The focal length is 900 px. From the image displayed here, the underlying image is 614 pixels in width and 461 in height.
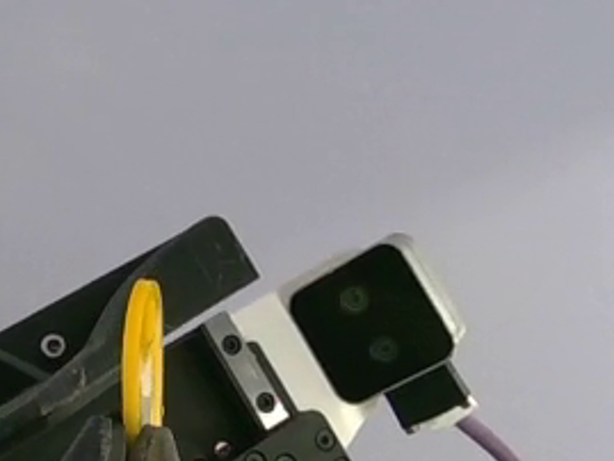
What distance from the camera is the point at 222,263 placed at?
0.25 metres

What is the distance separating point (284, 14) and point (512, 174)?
0.23 meters

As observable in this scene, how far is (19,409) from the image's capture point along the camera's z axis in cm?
21.8

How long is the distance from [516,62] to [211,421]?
0.59 meters

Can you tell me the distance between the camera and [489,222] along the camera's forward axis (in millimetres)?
780

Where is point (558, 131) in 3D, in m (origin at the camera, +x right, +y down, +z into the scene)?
(0.201, -0.078, 0.787)

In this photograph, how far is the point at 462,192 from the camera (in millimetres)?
781

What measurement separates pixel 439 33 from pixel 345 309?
21.35 inches

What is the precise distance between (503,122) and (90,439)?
0.70 metres

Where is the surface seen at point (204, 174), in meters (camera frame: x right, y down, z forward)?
(-0.089, -0.047, 0.776)

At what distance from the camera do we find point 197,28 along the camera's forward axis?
78.3cm

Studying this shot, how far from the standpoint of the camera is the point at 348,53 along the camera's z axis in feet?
2.58

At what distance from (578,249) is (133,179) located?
37.4cm

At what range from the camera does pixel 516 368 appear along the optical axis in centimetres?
77.3

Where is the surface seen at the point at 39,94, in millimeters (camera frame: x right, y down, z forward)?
(-233, -119, 775)

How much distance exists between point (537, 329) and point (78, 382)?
1.995 ft

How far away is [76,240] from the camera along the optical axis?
76.9 cm

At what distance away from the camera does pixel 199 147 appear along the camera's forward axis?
777mm
